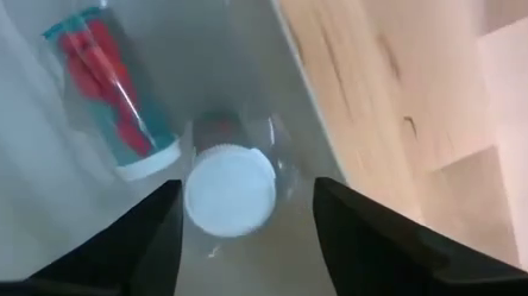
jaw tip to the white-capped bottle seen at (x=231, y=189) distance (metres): 0.008
